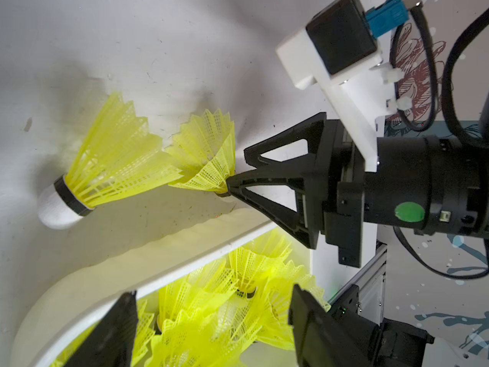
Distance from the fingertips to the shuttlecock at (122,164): eighty-five millimetres.
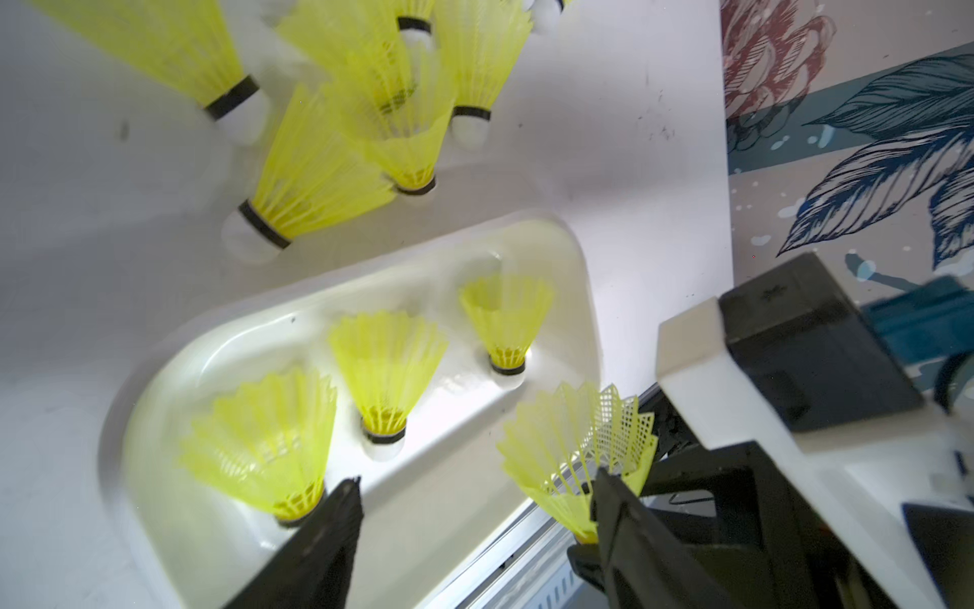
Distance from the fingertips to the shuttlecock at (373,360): one hundred nine millimetres.
